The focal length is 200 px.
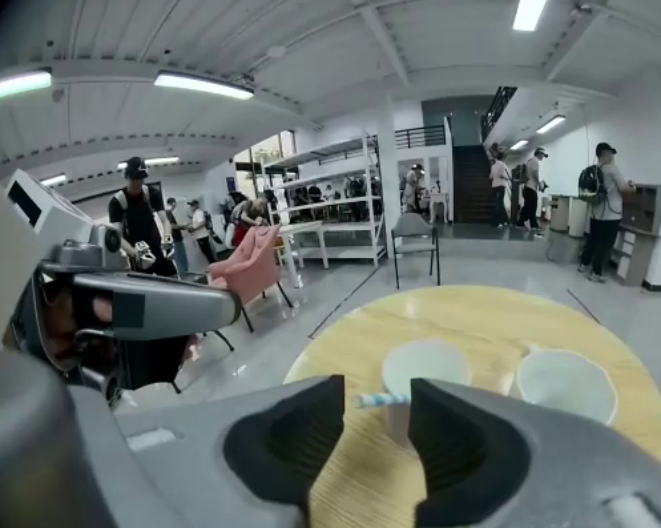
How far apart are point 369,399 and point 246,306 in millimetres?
2666

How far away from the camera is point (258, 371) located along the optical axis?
1376 mm

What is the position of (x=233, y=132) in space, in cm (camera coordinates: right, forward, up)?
(-227.4, 410.3, 294.8)

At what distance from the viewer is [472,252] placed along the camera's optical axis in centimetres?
279.0

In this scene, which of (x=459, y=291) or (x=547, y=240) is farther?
(x=547, y=240)

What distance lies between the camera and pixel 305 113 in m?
3.374

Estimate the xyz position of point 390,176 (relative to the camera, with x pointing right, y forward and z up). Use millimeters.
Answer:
(914, 3015, 1426)

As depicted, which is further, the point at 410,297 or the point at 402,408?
the point at 410,297

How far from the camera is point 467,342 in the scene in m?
0.280

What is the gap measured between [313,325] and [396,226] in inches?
56.84

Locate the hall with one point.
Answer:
(593,204)

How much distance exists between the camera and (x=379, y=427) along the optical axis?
0.619 feet

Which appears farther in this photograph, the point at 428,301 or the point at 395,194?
the point at 395,194

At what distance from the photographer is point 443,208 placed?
457.7 cm

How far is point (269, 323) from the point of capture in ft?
6.596

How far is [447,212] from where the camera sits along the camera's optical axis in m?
4.414

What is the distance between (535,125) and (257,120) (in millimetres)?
6450

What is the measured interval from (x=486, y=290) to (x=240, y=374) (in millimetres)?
1641
